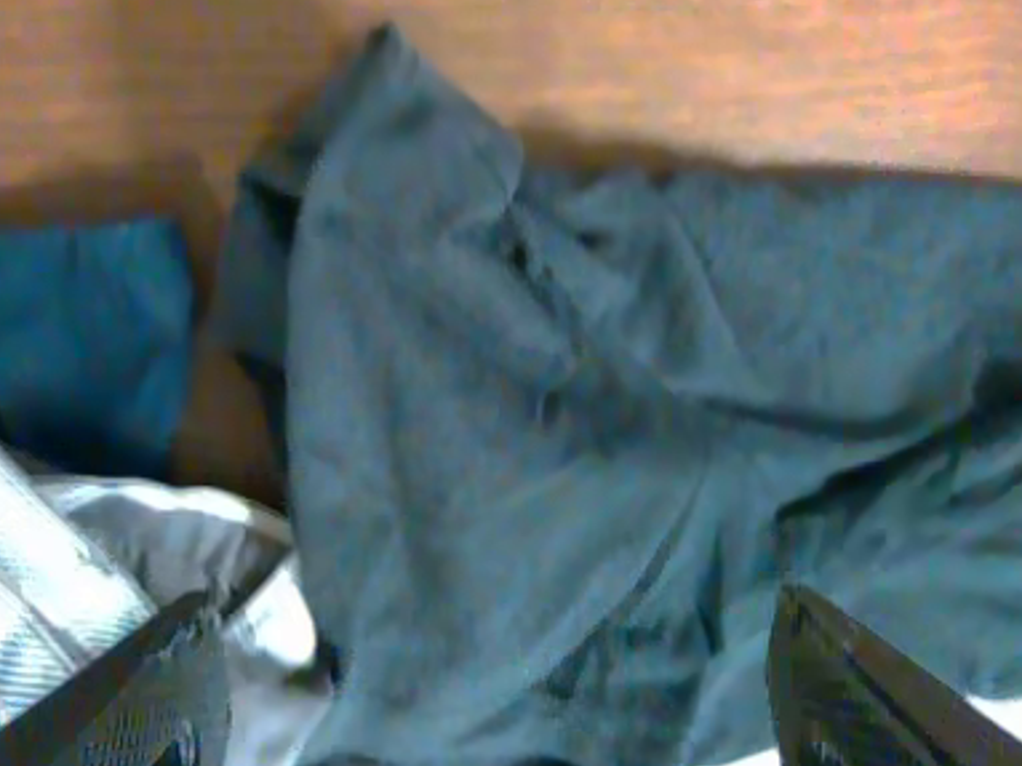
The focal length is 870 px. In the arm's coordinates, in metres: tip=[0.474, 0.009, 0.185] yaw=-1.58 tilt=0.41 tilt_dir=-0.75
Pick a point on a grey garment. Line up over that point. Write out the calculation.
Grey garment: at (948, 396)
Spot straight below the gripper: (342, 357)
Error right in the picture ~ 0.229 m
Error up in the picture ~ -0.028 m
Picture right, in the arm's axes = (cos(yaw), sin(yaw)) = (cos(-1.58), sin(-1.58)) = (-0.009, -1.000)
Picture up, in the arm's axes = (-sin(yaw), cos(yaw)) = (1.000, -0.009)
Move = error right * picture right + error up * picture up = 0.229 * (-0.009, -1.000) + (-0.028) * (1.000, -0.009) = (-0.030, -0.229) m
Target = tip + move = (0.474, 0.009) + (-0.030, -0.229) = (0.444, -0.220) m
Length of the move = sqrt((-0.030)**2 + (-0.229)**2) = 0.231 m
Lined up before moving (within 0.02 m)? 0.231 >= 0.02, so no
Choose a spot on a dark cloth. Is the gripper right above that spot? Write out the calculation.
Dark cloth: at (41, 313)
Spot straight below the gripper: (342, 357)
Error right in the picture ~ -0.080 m
Error up in the picture ~ 0.013 m
Picture right, in the arm's axes = (cos(yaw), sin(yaw)) = (cos(-1.58), sin(-1.58)) = (-0.009, -1.000)
Picture up, in the arm's axes = (-sin(yaw), cos(yaw)) = (1.000, -0.009)
Move = error right * picture right + error up * picture up = -0.080 * (-0.009, -1.000) + 0.013 * (1.000, -0.009) = (0.014, 0.080) m
Target = tip + move = (0.474, 0.009) + (0.014, 0.080) = (0.488, 0.089) m
Length of the move = sqrt(0.014**2 + 0.080**2) = 0.081 m
Lined up (within 0.02 m)? 0.081 >= 0.02, so no
